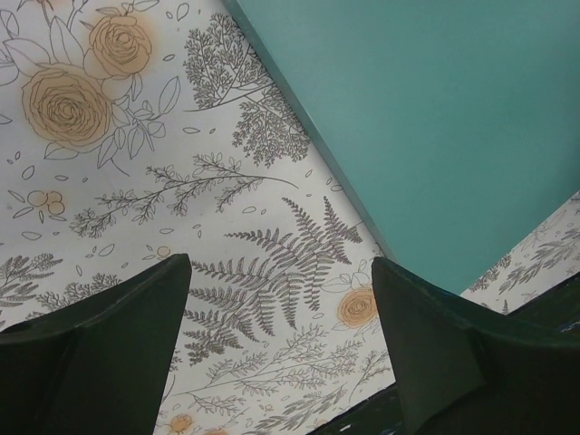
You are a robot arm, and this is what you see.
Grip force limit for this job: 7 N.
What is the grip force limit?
The grip force limit is 7 N.
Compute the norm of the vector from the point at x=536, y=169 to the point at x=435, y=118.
10.2 centimetres
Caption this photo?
A gripper's dark fingers hover above a surface printed with flowers and leaves, next to a flat-topped object.
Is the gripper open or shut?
The gripper is open, with a gap between its two fingers.
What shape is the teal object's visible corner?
It looks like a roughly right-angled corner between straight edges.
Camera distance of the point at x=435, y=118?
22.2 centimetres
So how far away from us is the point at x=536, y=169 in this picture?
25.9 centimetres
